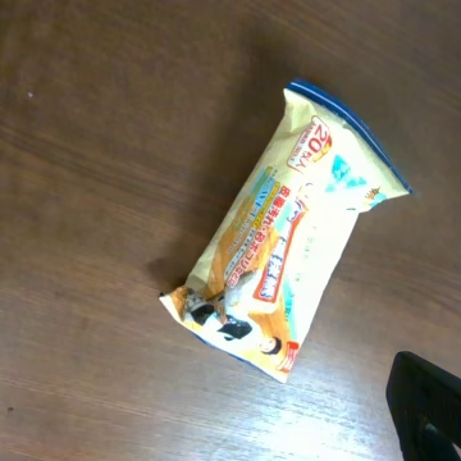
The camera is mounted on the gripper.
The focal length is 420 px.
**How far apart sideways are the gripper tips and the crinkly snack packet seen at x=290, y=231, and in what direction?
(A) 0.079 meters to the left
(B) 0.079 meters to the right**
B

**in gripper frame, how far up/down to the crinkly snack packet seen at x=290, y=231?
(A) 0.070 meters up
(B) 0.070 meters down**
B

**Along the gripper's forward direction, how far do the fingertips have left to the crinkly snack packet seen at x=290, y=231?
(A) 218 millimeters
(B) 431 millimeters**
A

